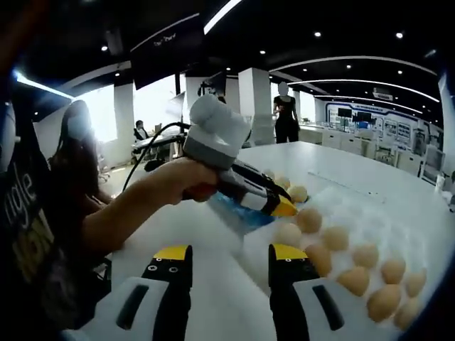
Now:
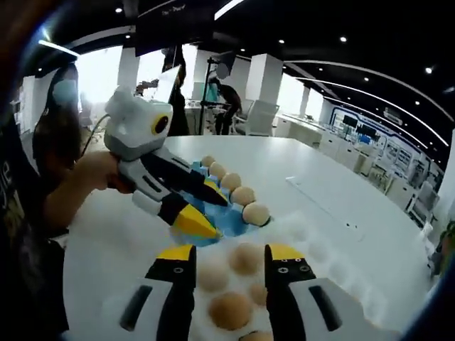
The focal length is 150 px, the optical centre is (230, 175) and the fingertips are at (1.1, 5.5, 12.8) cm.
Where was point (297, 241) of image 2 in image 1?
[335, 205]
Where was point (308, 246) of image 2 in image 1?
[346, 206]
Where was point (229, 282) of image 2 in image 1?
[304, 241]
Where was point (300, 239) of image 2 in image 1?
[337, 203]
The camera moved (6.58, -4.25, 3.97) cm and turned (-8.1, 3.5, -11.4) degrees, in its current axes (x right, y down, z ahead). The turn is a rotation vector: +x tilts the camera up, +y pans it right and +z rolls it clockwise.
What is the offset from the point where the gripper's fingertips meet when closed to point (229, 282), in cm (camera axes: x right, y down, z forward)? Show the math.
Same point in image 1: (304, 241)
Lens distortion: too large to triangulate
Depth by eye ≈ 13.3 cm
Right of the camera ≈ 0.0 cm
Down from the camera ≈ 11.6 cm
Offset = (right, down, depth) - fingertips = (0.0, 11.6, 13.3) - (1.1, 5.5, 12.8) = (-1.1, 6.1, 0.5) cm
Would closing now pinch that exact spot? no
